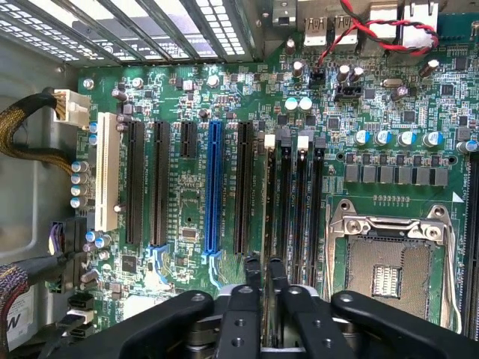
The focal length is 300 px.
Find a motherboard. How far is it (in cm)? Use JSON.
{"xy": [330, 167], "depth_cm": 19.4}
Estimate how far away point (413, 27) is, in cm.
15.6
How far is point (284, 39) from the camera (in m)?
0.199
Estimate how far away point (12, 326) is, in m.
0.196
